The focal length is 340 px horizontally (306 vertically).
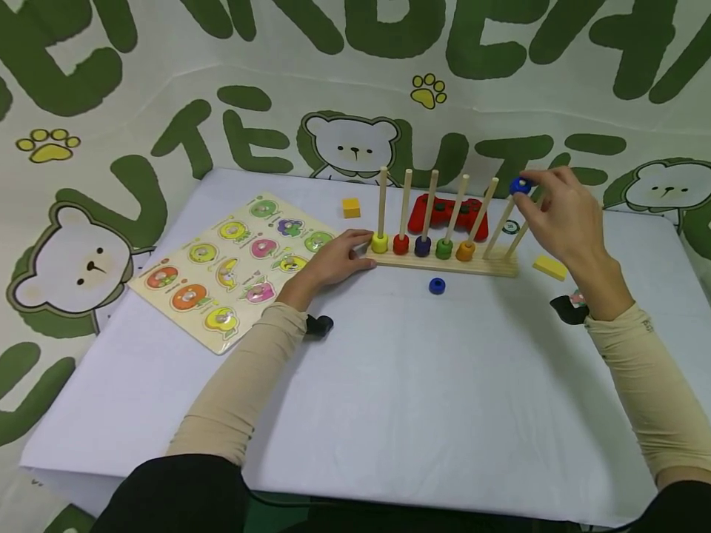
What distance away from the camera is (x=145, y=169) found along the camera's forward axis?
0.627m

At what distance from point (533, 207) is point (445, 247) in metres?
0.205

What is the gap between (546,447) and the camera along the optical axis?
1.412 feet

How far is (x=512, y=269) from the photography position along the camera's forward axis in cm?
58.4

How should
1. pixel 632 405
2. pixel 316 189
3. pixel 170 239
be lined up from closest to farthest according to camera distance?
pixel 632 405 < pixel 170 239 < pixel 316 189

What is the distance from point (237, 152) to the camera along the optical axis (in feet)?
2.428

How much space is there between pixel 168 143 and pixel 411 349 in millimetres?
541

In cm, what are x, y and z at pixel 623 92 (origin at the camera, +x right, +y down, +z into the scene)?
(39.3, -28.7, 45.0)

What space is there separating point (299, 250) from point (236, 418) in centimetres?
33.2

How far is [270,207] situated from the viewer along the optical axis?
0.702 m

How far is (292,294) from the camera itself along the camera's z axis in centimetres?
49.8

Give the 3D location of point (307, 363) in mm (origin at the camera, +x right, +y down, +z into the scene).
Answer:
(-70, 160, 527)

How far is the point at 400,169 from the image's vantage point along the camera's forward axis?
0.699 metres

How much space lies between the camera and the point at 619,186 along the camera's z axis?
1.997 feet

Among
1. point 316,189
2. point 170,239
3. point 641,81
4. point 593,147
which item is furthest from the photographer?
point 316,189

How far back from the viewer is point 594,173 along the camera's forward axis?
0.600 metres

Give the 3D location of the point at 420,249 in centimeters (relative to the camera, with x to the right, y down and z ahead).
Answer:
(11.6, -3.4, 60.2)

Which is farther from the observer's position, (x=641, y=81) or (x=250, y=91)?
(x=250, y=91)

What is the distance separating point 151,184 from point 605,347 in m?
0.747

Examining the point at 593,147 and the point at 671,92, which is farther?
the point at 593,147

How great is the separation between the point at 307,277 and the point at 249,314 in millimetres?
126

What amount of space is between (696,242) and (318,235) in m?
0.753

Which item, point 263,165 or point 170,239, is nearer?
point 170,239
